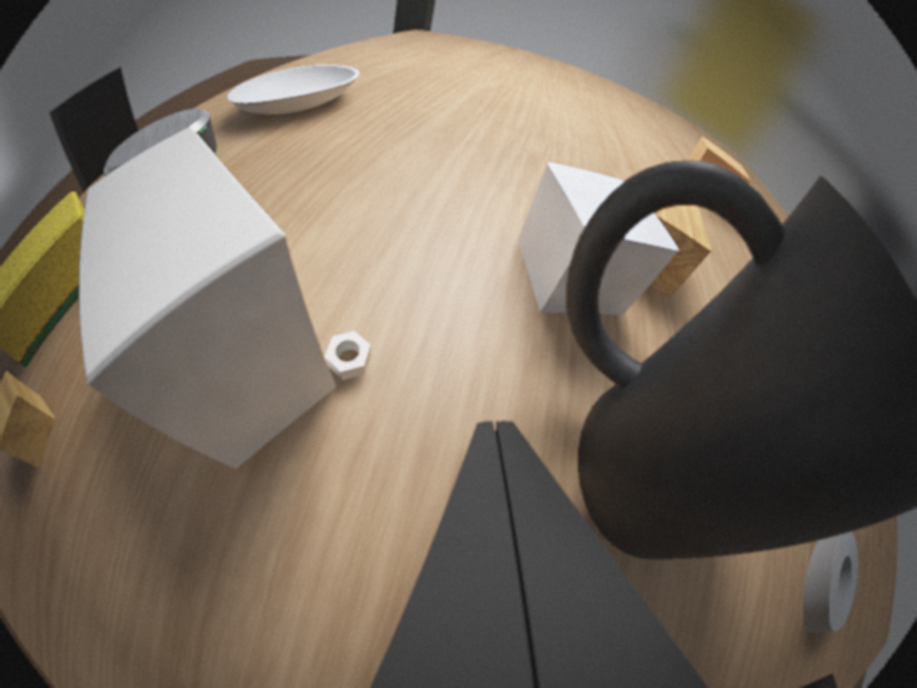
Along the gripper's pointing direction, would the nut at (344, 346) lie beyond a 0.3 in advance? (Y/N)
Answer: Y
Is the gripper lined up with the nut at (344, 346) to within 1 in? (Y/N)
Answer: N
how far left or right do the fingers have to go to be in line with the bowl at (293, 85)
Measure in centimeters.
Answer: 17.3 to the left
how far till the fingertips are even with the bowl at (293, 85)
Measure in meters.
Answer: 0.249
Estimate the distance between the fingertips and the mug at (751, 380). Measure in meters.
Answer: 0.072
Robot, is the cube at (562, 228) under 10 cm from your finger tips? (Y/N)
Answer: Y
